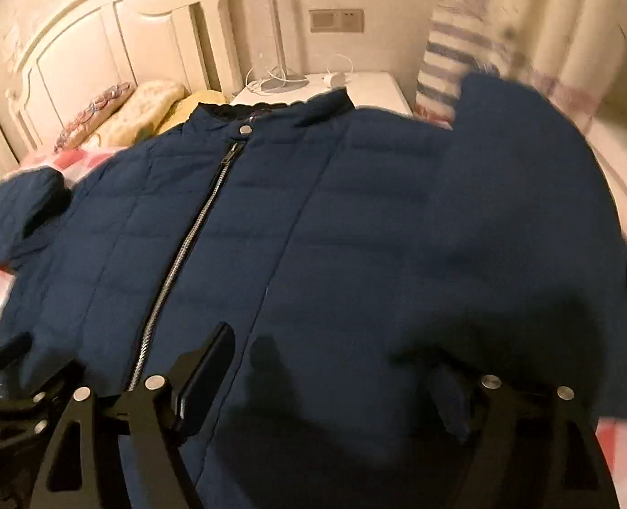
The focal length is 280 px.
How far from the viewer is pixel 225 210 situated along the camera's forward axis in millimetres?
196

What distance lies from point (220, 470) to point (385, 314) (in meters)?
0.112

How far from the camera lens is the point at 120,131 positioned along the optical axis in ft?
1.989

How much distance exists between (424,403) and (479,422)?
2.10 inches

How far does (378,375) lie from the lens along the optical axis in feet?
0.381

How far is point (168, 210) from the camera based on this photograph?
0.679 feet

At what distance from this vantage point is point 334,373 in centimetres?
12.0

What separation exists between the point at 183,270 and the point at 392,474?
165 millimetres

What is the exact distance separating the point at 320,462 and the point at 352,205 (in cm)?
15.1

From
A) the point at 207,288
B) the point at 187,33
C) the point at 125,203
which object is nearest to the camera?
the point at 207,288

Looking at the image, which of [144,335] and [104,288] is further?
[104,288]

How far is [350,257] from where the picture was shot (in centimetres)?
15.7

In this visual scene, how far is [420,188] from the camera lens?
7.26 inches

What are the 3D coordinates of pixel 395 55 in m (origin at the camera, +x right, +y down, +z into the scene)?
(0.262, -0.655, 0.721)

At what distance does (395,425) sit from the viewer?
102 millimetres

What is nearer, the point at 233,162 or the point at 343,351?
the point at 343,351

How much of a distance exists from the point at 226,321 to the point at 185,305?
0.031 meters

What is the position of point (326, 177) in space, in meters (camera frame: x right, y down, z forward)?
(0.009, -0.057, 0.202)

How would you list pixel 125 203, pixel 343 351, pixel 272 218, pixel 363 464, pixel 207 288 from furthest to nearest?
pixel 125 203, pixel 272 218, pixel 207 288, pixel 343 351, pixel 363 464

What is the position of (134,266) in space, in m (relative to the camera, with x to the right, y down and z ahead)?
(-0.132, 0.009, 0.176)

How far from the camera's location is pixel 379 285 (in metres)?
0.144

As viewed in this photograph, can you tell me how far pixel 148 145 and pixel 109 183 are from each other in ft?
0.221

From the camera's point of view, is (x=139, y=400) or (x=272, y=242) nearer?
(x=139, y=400)
